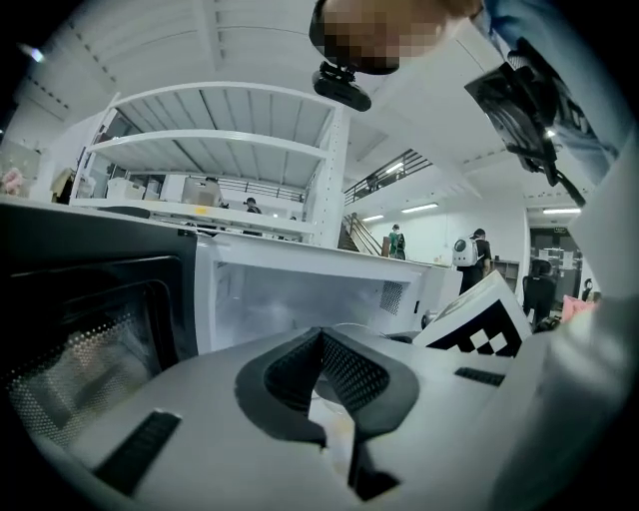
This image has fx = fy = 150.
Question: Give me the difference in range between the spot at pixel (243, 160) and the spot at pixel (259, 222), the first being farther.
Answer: 7.5 inches

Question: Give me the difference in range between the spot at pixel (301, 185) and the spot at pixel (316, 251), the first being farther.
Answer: 40.1 inches

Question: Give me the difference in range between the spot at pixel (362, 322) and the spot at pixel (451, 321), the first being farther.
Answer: 9.9 inches

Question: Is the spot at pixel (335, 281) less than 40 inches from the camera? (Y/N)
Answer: Y

